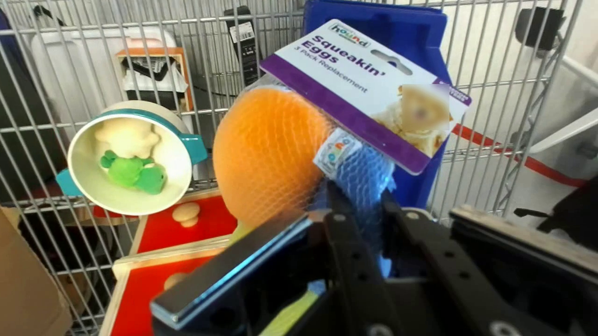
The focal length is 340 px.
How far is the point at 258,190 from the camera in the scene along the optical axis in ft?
0.551

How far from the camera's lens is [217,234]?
39.8 cm

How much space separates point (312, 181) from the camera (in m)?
0.161

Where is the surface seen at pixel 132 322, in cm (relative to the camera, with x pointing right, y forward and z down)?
(-15.0, 31.0, 14.0)

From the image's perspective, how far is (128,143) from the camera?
0.380m

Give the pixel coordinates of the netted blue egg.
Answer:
(361, 174)

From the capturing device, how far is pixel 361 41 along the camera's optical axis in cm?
20.8

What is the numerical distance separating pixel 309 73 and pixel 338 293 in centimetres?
12.8

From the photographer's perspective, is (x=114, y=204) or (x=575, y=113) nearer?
(x=114, y=204)

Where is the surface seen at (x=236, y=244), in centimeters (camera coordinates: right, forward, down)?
(-2.0, 11.1, 2.5)

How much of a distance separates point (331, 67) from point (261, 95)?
44 millimetres

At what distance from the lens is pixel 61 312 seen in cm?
52.5

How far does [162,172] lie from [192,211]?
59 millimetres

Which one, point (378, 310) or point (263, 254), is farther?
point (263, 254)

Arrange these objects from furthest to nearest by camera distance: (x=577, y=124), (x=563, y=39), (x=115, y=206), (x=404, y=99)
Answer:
(x=577, y=124) > (x=563, y=39) > (x=115, y=206) > (x=404, y=99)

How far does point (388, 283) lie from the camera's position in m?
0.095

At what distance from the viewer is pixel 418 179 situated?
0.353 meters

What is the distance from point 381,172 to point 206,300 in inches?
3.78
